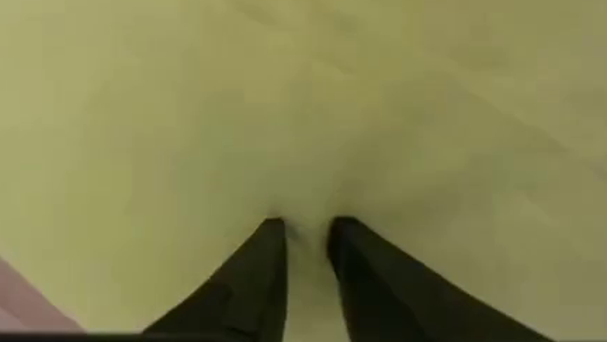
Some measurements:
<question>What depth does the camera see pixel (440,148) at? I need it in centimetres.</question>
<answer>It's roughly 9.9cm from the lens.</answer>
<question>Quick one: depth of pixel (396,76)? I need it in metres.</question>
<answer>0.094m, roughly.</answer>
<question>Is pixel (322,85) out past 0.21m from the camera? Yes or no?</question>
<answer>no</answer>
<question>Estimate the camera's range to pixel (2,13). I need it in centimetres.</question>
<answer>9.8cm.</answer>
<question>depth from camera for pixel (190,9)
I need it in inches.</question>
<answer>3.7in.</answer>
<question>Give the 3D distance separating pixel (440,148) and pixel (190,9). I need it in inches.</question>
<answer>Best guess: 2.4in.</answer>
